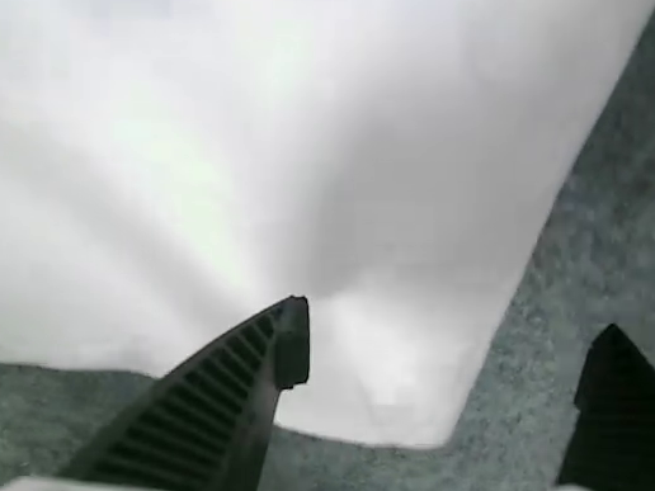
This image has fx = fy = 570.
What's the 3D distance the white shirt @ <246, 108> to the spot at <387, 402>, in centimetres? About 9.4 cm, straight-line.
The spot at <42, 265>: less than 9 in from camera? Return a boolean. True
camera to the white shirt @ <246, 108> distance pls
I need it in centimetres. Somewhere near 12.6 cm.
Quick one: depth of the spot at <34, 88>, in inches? Roughly 4.9 in from the viewpoint.
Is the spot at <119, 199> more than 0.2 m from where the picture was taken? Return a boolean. False
